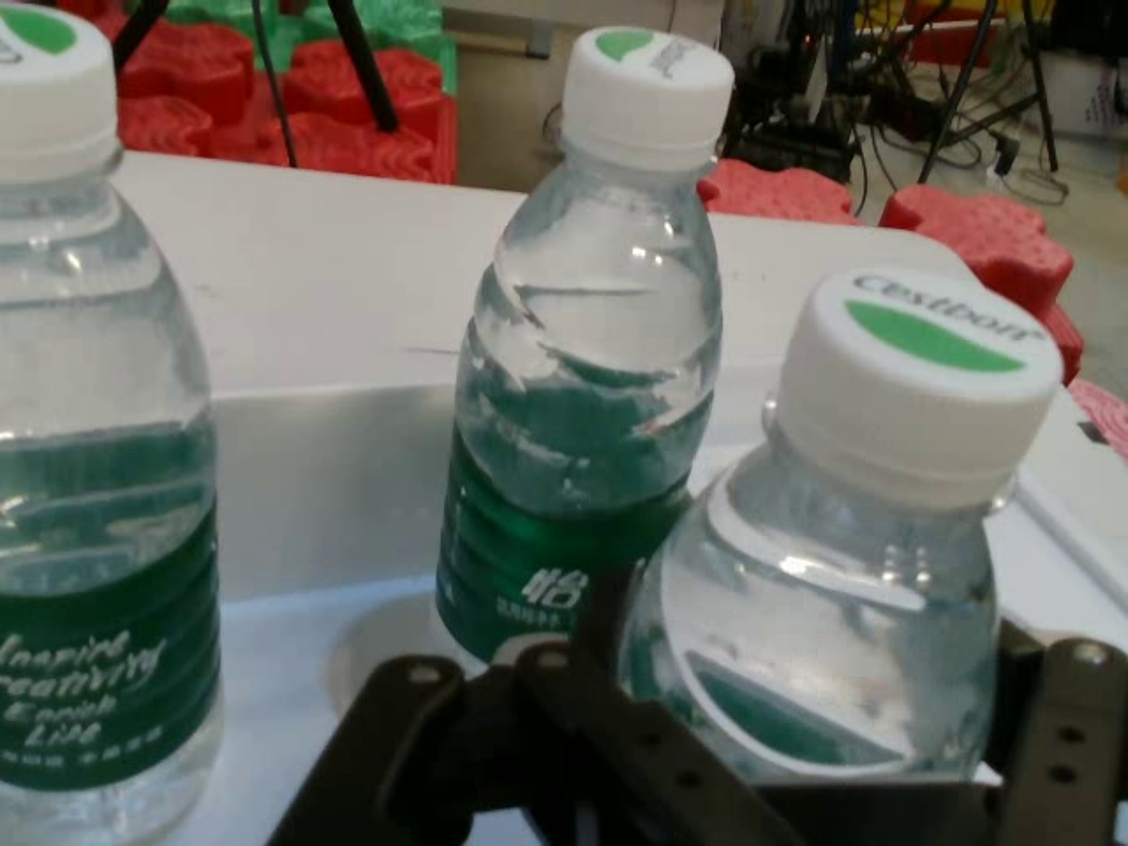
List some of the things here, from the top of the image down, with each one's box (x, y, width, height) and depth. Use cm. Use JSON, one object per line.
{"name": "black tripod", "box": [918, 0, 141, 183], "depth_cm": 217.0}
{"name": "black tripod", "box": [113, 0, 285, 132], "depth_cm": 69.7}
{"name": "red plastic block", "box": [97, 14, 157, 111], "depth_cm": 78.8}
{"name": "red plastic block", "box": [282, 41, 162, 96], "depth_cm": 79.6}
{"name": "red plastic block", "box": [434, 95, 24, 90], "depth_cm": 81.4}
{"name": "red plastic block", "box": [118, 97, 97, 60], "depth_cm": 70.5}
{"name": "red plastic block", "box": [250, 113, 184, 69], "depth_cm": 71.4}
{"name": "red plastic block", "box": [698, 159, 162, 67], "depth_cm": 74.9}
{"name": "red plastic block", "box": [879, 185, 194, 130], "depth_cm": 74.3}
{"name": "red plastic block", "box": [1042, 305, 42, 81], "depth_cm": 74.7}

